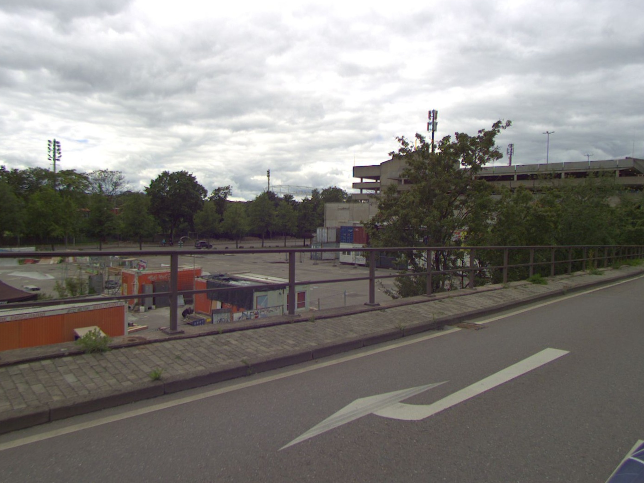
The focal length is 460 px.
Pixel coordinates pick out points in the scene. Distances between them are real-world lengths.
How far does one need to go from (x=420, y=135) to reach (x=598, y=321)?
9.93 m

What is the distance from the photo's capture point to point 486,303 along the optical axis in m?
9.79

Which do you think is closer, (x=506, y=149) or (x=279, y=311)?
(x=506, y=149)

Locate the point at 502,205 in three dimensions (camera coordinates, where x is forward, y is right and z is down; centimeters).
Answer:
(1701, 636, -126)

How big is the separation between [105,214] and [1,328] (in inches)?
2610

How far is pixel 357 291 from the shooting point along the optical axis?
146 feet

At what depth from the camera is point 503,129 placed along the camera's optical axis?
58.8ft

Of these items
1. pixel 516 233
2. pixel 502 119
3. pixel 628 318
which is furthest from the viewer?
pixel 502 119

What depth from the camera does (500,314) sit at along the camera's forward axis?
9.28 m

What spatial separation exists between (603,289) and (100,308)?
57.5 feet

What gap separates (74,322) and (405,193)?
13456 millimetres

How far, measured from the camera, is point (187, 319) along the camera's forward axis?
94.7ft

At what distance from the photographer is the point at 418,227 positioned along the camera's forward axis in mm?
18102

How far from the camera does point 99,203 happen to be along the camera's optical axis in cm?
7525

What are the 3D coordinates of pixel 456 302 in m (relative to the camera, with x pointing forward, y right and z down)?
(9.57, 2.68, 1.18)

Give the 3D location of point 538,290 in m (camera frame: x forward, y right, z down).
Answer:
(12.22, 5.42, 1.17)

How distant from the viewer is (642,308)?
1042 centimetres

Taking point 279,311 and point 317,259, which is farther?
point 317,259

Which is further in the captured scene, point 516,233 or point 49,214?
point 49,214

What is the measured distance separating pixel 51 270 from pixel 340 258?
41.2 meters

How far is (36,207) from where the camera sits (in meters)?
66.2

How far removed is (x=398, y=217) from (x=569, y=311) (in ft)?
26.1

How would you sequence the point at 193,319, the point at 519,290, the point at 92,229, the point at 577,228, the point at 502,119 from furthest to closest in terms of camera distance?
the point at 92,229 > the point at 193,319 > the point at 577,228 > the point at 502,119 > the point at 519,290
